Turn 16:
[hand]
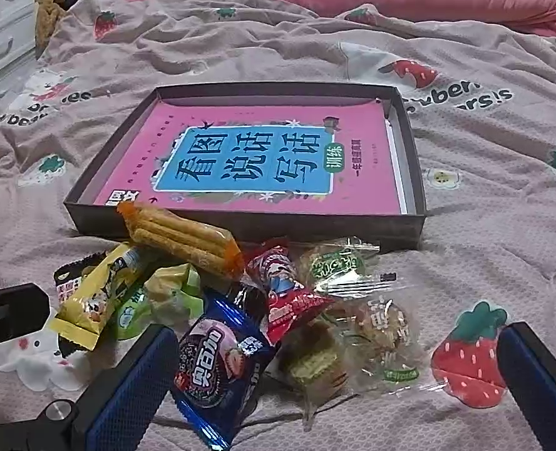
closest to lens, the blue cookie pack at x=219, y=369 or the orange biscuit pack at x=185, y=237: The blue cookie pack
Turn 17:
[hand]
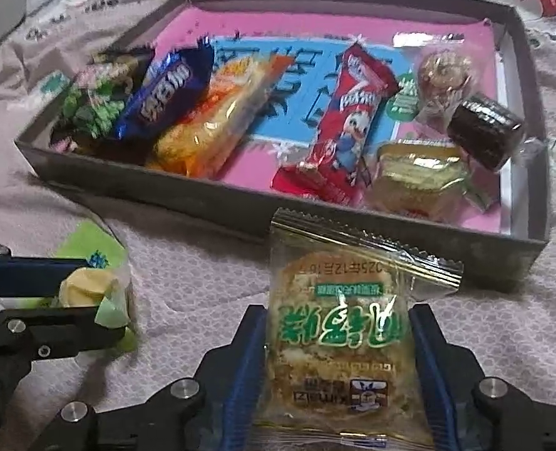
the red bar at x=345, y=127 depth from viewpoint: 16 centimetres
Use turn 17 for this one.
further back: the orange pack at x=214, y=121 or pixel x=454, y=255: The orange pack at x=214, y=121
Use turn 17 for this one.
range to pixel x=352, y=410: 9 centimetres
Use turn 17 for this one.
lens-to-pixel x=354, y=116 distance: 16 centimetres
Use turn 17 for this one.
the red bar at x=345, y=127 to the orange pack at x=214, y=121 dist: 7 centimetres
